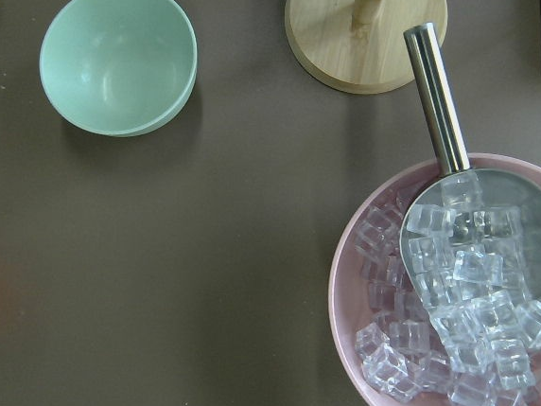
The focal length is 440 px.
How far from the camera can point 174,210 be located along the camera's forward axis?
1.324 feet

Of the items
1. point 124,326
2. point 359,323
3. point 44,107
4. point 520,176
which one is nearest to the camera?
point 520,176

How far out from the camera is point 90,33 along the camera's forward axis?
0.396 m

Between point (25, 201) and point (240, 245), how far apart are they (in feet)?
0.688

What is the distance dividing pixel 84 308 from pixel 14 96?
0.717 feet

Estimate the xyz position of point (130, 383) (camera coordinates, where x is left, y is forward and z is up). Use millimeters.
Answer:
(124, 386, -160)

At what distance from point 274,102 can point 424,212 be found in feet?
0.597

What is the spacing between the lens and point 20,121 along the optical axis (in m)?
0.421

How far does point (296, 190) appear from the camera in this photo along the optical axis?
40.1 centimetres

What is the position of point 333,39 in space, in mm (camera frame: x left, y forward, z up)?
(-58, 405, 151)

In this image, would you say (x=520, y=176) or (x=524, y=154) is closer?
(x=520, y=176)

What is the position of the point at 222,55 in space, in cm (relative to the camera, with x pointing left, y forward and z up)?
(4.6, 42.0, 14.2)

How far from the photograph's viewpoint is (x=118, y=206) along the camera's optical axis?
406mm

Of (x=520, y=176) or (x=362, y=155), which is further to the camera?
(x=362, y=155)

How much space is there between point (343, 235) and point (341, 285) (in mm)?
46

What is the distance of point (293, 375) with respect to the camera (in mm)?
380

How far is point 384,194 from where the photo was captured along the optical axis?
305 millimetres

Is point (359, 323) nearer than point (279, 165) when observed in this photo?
Yes

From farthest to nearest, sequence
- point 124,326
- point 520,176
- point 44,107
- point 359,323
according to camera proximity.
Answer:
1. point 44,107
2. point 124,326
3. point 359,323
4. point 520,176

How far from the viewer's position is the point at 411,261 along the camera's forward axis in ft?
0.995

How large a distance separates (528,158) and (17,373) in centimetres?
49.9

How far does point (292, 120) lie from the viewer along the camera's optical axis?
16.10 inches

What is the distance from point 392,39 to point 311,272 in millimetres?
225
